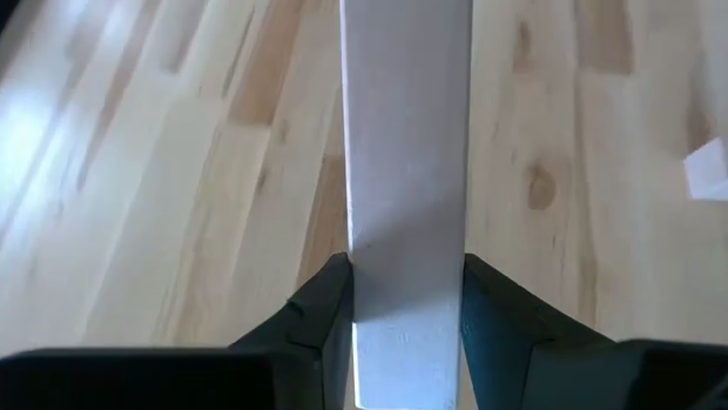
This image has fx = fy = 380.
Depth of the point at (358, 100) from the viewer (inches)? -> 3.6
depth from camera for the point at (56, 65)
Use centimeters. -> 33.6
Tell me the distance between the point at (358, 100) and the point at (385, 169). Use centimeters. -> 1.8
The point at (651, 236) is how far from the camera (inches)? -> 9.4
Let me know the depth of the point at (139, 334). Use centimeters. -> 24.8
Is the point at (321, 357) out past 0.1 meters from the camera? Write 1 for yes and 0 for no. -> 0
